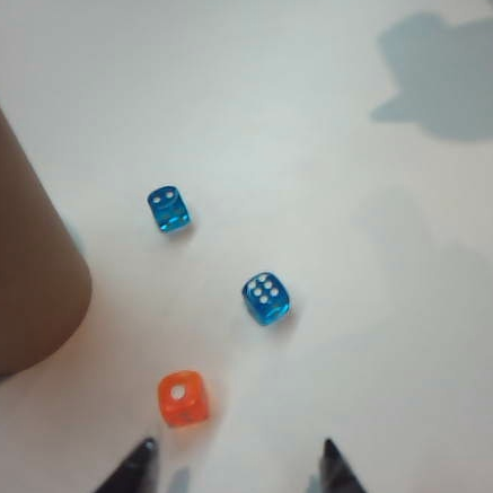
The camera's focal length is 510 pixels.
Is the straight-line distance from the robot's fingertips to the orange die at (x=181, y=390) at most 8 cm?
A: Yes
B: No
A
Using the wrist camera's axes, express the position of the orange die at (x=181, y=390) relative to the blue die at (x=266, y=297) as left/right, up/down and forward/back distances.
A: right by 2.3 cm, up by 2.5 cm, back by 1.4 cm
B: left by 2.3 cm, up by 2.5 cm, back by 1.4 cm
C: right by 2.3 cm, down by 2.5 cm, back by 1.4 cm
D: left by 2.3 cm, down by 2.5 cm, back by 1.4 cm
D
